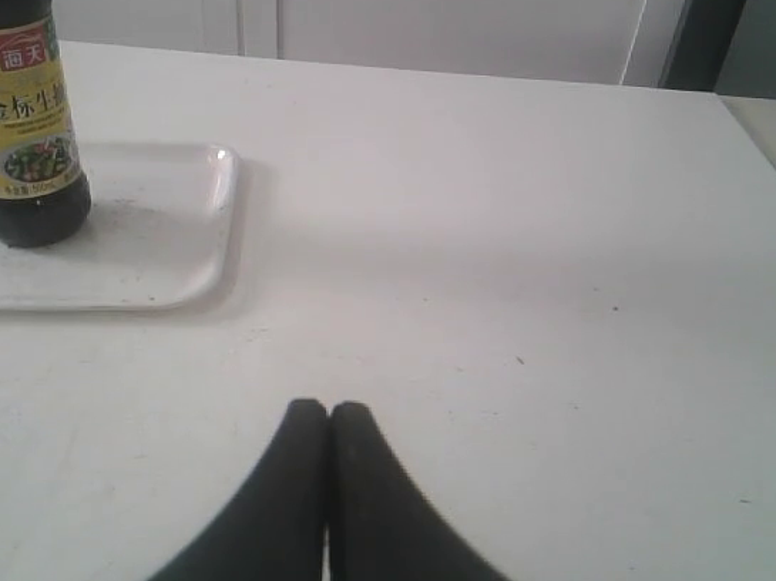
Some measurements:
Where is the bottle at pixel x=10, y=114 vertically relative to where my hand is pointing, in the wrist camera image in centimetres? Answer: 1.6 cm up
how far from the tray at pixel x=181, y=255 are the gripper tips right now
(Unit: centimetres) Answer: 32.6 cm
does the gripper need to shift left to line up with the bottle at pixel x=10, y=114
Answer yes or no. Answer: Yes
From where this photo was taken, how far away is the bottle at pixel x=10, y=114 in centimetres? Answer: 38.0 cm
